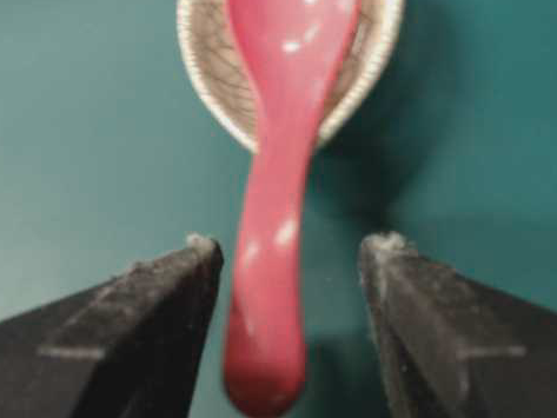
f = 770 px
Operator: Is pixel 305,62 less than 0.09 m away from where the picture was taken?
Robot: No
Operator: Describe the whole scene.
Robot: A glossy pinkish-red spoon rests with its head in a cream-colored bowl that has a pattern of fine lines inside. The bowl sits on a plain teal surface, and the spoon's handle extends down between two dark gripper fingers.
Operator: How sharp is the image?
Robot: The image is rather soft and blurry, with little fine detail on the objects.
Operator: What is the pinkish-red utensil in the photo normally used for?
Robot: It is a spoon, normally used for scooping up and eating food such as soup.
Operator: How far off is the glossy magenta-pink soup spoon at 283,106 from the small speckled beige dish at 201,41 (m)?
Robot: 0.048 m
